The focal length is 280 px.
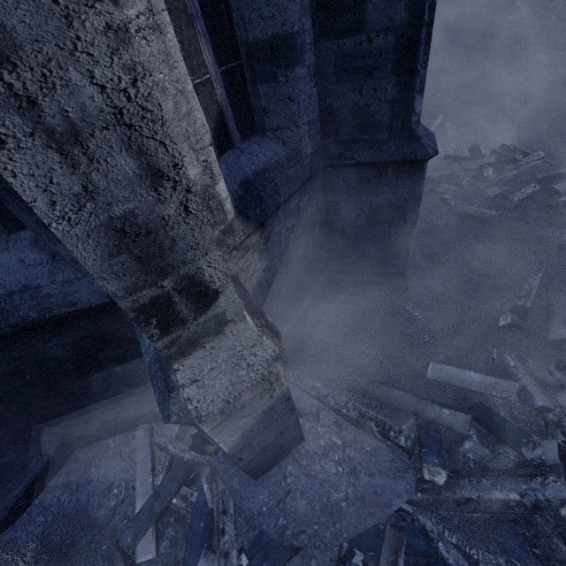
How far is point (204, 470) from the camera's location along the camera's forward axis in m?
3.26

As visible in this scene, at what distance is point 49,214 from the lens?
898mm

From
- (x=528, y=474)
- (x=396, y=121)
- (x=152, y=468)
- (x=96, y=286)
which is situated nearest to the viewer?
(x=96, y=286)

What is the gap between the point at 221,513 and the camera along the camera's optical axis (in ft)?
9.66

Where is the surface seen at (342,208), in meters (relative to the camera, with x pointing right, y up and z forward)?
(0.85, 1.06, 4.02)

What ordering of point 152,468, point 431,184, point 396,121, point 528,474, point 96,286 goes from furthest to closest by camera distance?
point 431,184, point 152,468, point 396,121, point 528,474, point 96,286

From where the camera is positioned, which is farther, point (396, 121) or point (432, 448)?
point (396, 121)

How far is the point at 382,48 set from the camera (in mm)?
2787

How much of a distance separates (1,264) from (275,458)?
3.01 metres

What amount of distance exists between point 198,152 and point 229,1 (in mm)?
1483

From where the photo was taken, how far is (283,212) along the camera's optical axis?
3197mm

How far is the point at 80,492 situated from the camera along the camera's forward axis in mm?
3537

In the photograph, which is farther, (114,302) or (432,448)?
(432,448)

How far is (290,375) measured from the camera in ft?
13.1

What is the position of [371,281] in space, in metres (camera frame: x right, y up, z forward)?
(1.48, 0.02, 4.73)

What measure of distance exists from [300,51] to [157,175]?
263cm

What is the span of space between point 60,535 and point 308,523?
2710mm

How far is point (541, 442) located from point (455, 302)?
2.08m

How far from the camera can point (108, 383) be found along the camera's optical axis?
3.29 m

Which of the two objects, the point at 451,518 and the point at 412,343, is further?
the point at 412,343

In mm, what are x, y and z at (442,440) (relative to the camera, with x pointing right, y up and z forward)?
(1612, -1594, 2857)

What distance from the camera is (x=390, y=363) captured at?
147 inches

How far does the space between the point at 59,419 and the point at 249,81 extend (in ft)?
14.9
